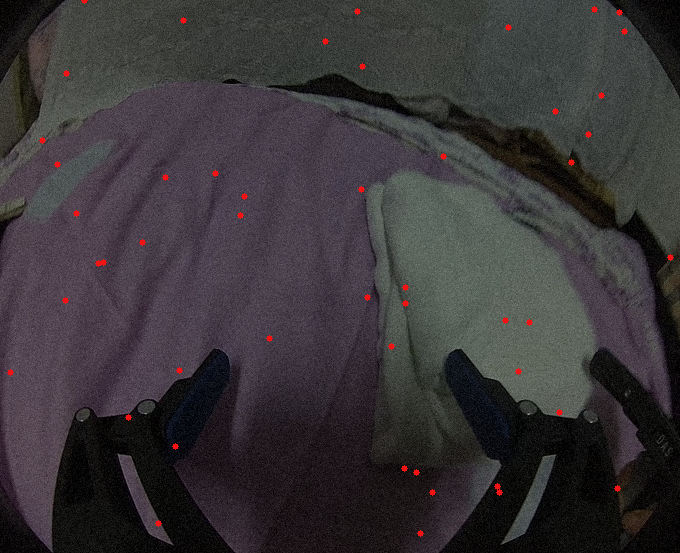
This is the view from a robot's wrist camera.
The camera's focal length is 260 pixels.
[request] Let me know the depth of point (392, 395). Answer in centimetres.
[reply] 12.1 cm
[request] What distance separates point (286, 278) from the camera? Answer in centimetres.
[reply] 15.9 cm
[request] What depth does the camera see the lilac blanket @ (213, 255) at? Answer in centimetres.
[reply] 15.7 cm
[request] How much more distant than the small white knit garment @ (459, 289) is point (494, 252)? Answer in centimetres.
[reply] 2.2 cm
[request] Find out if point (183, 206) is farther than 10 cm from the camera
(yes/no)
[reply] yes
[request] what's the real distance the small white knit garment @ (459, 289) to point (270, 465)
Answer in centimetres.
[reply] 13.1 cm
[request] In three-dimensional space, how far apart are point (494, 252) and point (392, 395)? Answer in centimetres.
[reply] 11.6 cm
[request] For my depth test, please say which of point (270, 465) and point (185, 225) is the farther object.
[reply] point (185, 225)
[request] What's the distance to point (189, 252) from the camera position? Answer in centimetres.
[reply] 15.3 cm
